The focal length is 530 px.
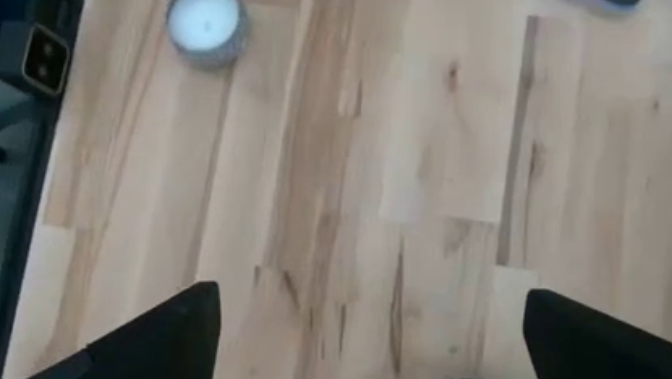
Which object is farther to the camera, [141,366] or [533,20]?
[533,20]

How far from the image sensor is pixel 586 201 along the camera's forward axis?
39.1 cm

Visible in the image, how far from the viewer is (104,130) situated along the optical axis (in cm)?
42.8

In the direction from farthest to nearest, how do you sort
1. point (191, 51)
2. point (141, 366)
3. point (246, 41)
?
point (246, 41)
point (191, 51)
point (141, 366)

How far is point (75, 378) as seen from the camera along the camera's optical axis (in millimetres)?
63

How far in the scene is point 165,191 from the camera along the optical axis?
16.37 inches

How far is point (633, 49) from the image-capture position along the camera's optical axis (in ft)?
1.337

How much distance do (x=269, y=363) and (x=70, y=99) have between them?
0.272 m

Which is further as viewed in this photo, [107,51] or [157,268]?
[107,51]

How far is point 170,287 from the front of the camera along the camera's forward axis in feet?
1.322

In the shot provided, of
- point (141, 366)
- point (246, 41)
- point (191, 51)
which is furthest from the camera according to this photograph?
point (246, 41)

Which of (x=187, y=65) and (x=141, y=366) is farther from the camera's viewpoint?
(x=187, y=65)

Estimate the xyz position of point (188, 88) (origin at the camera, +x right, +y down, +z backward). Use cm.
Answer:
(-12.0, -8.2, -42.9)

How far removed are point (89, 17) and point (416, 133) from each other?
29.2cm

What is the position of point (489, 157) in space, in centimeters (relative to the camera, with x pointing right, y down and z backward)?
(11.6, -2.3, -40.2)

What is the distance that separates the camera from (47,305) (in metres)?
0.407

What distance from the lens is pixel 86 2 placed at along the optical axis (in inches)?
17.64

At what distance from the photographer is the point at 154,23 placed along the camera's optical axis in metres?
0.441

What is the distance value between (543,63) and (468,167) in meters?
0.100

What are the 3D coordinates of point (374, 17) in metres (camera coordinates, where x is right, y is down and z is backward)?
(0.031, -0.137, -0.427)

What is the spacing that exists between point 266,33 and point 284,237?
16.7 cm

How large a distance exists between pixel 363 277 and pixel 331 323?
0.042 m

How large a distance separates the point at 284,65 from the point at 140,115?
0.409ft
